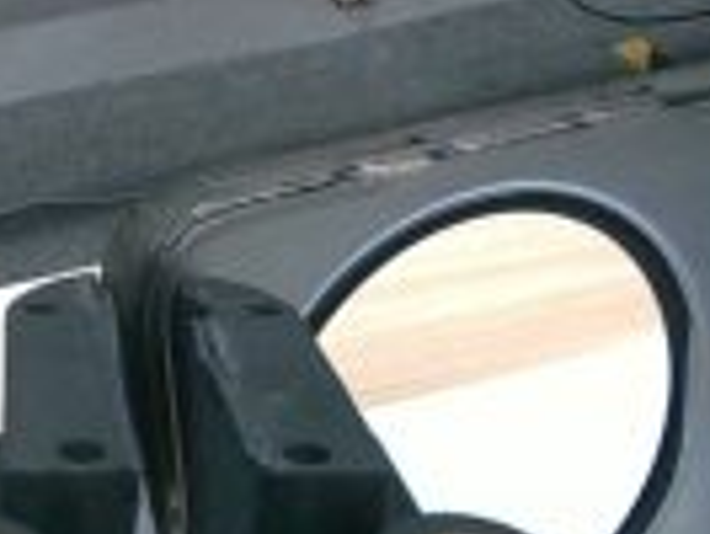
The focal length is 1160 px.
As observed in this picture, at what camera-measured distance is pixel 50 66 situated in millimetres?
1644

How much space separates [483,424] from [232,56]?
143.1cm

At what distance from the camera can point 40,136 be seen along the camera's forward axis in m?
1.513

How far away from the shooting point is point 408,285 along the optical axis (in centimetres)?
36.3

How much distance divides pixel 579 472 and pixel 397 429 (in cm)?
4.2

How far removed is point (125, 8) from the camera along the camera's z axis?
69.68 inches

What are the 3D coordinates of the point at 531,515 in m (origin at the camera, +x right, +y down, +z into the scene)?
(0.038, 0.056, 0.279)

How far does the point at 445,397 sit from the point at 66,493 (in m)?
0.234

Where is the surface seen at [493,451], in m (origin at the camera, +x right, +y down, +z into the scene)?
(0.031, 0.044, 0.292)

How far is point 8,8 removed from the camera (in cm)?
176.3

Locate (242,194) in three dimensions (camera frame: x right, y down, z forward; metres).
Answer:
(-0.011, -0.007, 0.114)

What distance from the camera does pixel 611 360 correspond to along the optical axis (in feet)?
1.048

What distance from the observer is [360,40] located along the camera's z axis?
1.716 metres

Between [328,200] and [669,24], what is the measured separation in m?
1.737

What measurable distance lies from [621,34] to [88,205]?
792mm

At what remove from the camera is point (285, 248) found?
11.9cm

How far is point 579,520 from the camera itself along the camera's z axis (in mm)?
280
